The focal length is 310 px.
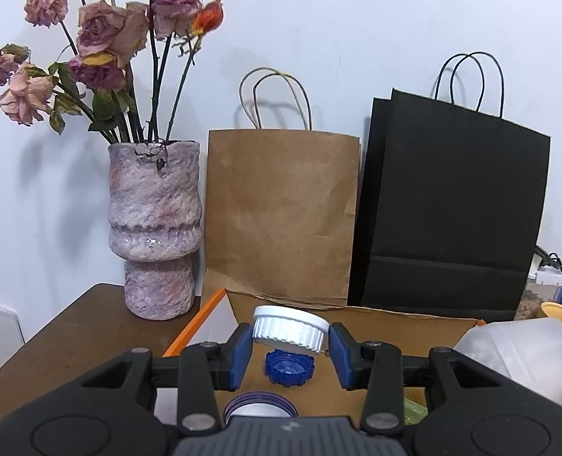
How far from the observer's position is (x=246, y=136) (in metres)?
0.409

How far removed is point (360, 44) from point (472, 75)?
0.636ft

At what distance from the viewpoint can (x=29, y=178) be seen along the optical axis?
491 millimetres

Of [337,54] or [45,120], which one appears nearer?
[337,54]

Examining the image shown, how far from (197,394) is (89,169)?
54.5 centimetres

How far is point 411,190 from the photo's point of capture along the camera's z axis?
13.65 inches

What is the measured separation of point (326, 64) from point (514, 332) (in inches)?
16.54

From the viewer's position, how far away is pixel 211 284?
44.6cm

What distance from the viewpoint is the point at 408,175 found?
1.128ft

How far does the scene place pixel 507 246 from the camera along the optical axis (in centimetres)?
34.5

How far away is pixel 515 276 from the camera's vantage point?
1.154 ft

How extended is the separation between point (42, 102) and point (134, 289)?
0.281 metres

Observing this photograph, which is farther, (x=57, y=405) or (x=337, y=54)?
(x=337, y=54)

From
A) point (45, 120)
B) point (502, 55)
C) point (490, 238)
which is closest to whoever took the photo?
point (490, 238)

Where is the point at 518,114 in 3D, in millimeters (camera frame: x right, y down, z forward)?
(407, -209, 405)

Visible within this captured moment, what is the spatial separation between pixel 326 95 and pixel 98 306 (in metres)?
0.472

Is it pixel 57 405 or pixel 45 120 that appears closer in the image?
pixel 57 405

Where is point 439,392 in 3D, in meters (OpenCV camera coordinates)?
(0.044, 0.045, 0.071)

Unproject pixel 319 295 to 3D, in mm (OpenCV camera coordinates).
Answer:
(52, 91, 414)

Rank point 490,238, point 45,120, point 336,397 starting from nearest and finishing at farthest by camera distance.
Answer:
1. point 336,397
2. point 490,238
3. point 45,120

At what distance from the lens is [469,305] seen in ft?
1.211

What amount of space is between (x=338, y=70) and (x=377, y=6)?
0.137 meters

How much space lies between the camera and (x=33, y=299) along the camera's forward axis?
56.0cm
